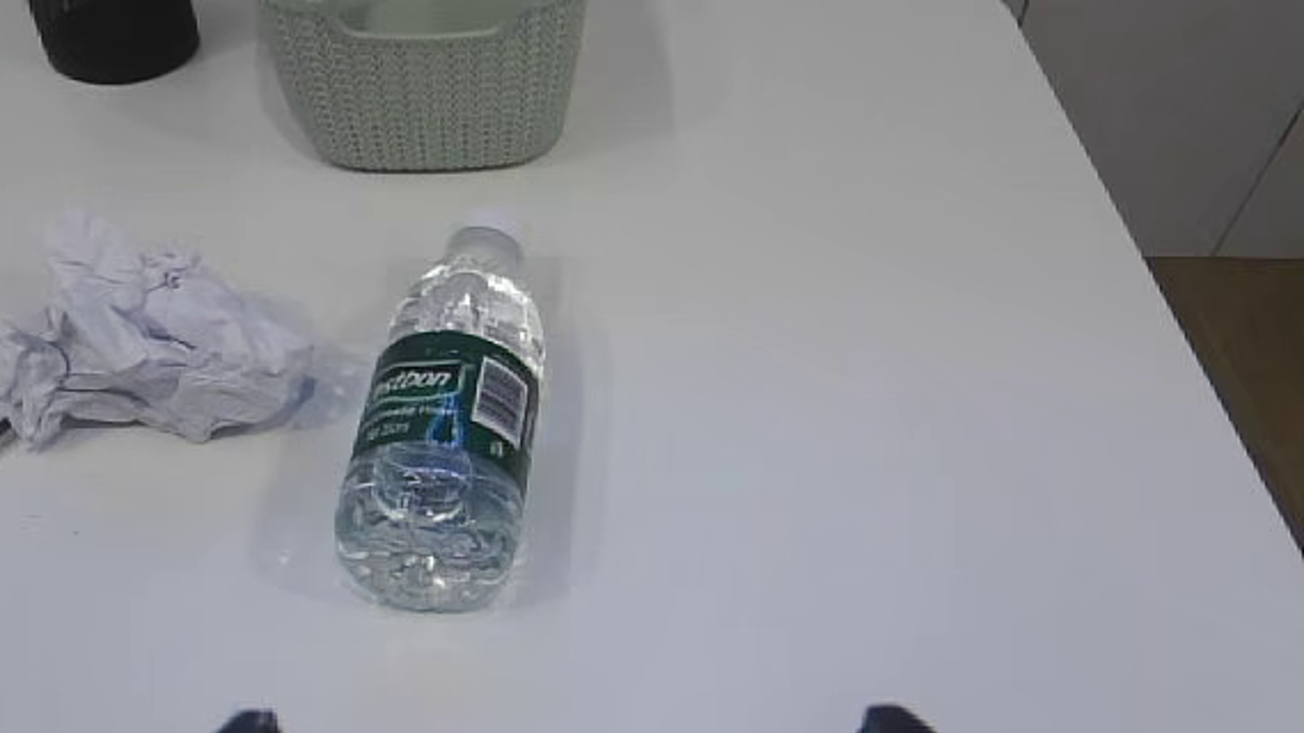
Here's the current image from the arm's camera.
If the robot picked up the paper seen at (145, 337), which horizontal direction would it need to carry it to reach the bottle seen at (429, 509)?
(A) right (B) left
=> A
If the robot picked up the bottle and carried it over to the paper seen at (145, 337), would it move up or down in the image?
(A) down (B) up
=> B
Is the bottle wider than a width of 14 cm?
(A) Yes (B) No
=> B
